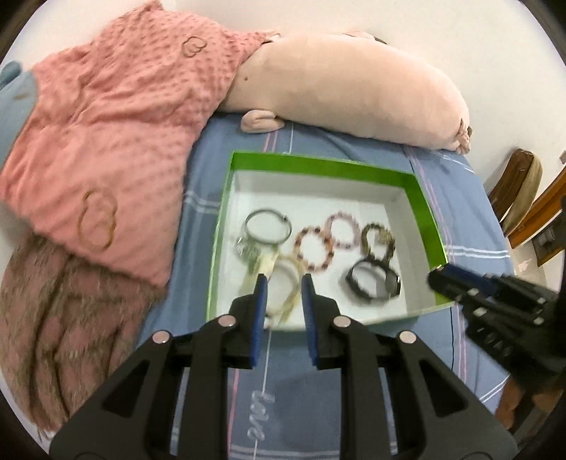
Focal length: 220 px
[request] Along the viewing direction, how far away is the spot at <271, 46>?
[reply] 348 mm.
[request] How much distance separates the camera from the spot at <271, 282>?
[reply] 254 mm.
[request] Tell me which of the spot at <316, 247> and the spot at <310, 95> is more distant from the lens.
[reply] The spot at <310, 95>.
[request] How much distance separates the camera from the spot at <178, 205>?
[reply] 260 mm.
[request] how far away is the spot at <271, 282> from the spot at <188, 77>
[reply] 338 mm.
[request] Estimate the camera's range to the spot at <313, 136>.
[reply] 411 mm.
